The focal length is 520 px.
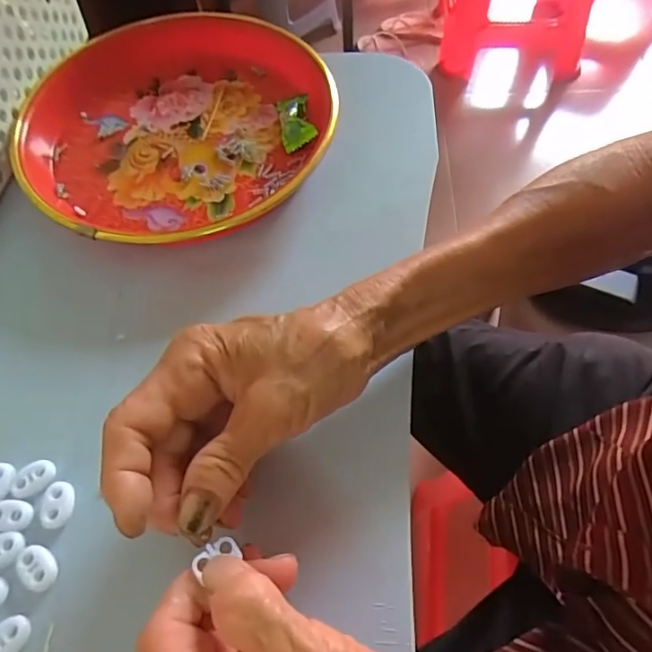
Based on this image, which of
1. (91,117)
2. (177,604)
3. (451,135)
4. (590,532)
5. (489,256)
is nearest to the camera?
(177,604)

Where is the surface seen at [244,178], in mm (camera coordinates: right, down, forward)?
(-56, -102, 360)

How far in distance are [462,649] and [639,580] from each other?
0.187 metres

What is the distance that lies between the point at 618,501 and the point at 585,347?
18.8 centimetres

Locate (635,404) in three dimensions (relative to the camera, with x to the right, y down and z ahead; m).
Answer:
(0.239, 0.060, 0.396)

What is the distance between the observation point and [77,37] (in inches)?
16.69

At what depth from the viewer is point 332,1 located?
1.688 meters

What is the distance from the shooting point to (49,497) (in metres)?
0.257

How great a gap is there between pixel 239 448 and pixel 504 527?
0.980 feet

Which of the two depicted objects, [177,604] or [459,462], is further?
[459,462]

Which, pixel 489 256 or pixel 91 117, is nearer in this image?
pixel 489 256

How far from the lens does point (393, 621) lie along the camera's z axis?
0.227m

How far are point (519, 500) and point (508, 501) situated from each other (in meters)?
0.011

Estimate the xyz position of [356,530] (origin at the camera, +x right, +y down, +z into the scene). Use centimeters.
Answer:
(1.5, 10.1, 25.4)

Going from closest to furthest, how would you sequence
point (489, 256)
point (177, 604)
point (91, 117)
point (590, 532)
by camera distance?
point (177, 604)
point (489, 256)
point (590, 532)
point (91, 117)

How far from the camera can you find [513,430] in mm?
456

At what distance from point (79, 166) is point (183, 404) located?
244mm

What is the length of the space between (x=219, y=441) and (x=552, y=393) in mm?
343

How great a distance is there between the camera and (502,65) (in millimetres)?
1577

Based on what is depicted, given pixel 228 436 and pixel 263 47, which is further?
pixel 263 47

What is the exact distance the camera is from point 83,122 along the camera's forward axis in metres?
0.395

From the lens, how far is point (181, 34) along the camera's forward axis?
0.408 meters

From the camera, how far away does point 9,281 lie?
33.6 cm
